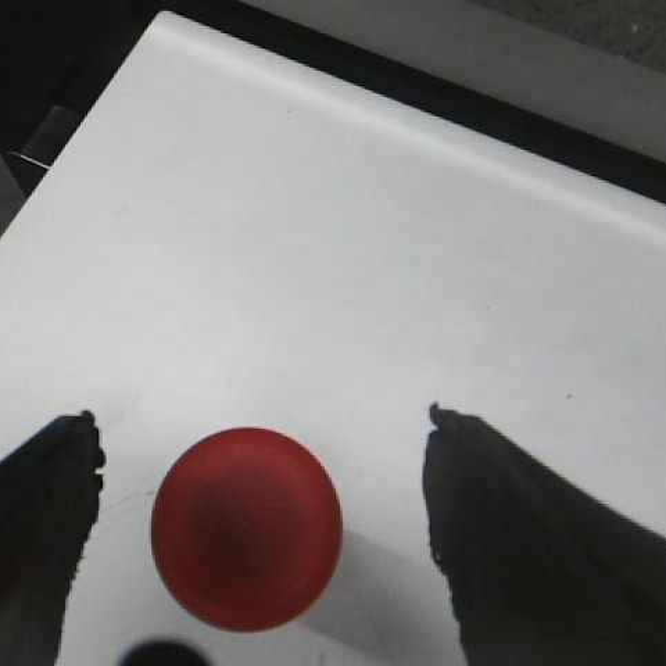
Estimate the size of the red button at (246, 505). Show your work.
True size ~ 3.8 cm
Edges: (246, 428), (246, 630)
Apparent size = 630 - 428 = 202 px
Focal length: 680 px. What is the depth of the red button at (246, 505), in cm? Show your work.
Distance from the camera = focal length * true size / apparent size = 680 * 3.8 / 202 = 12.8 cm
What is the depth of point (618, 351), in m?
0.229
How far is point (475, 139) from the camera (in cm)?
26.2
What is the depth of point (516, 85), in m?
0.245
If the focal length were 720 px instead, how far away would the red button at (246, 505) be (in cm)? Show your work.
Distance from the camera = focal length * true size / apparent size = 720 * 3.8 / 202 = 13.5 cm
